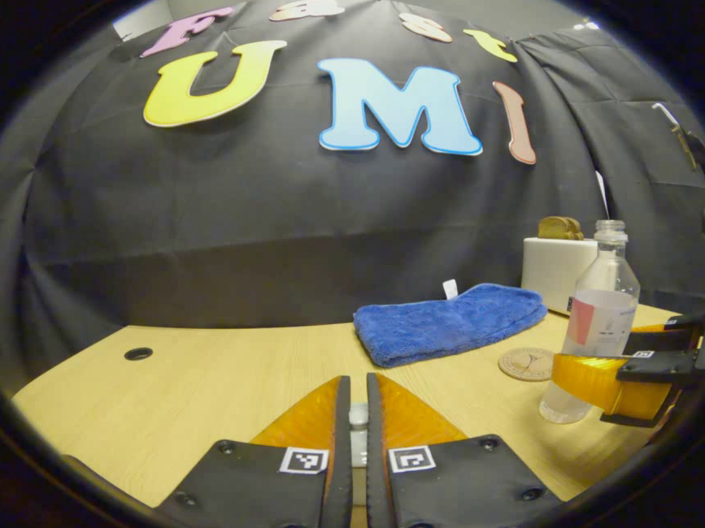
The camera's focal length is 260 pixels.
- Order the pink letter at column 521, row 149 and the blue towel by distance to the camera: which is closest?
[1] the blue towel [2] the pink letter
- 1
